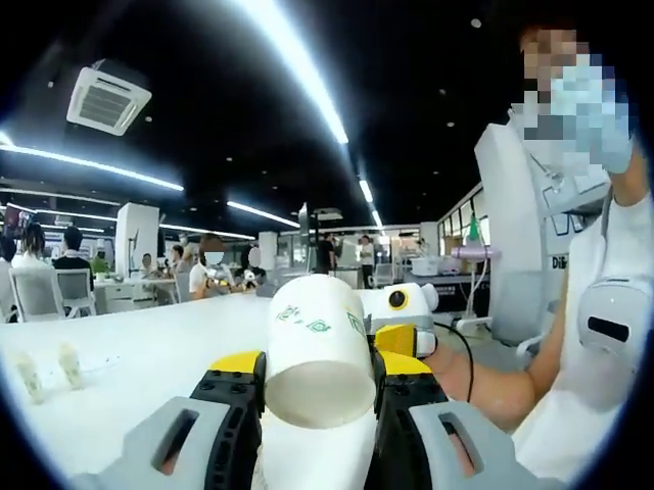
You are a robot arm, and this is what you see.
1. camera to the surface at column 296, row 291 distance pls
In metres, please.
I'd estimate 0.127 m.
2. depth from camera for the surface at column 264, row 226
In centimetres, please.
Approximately 557.3 cm.
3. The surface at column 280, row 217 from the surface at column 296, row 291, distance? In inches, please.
About 218.7 in apart.
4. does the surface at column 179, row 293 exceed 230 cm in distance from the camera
no
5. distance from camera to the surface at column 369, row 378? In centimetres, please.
About 8.7 cm from the camera.
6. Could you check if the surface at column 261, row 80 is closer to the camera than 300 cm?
yes
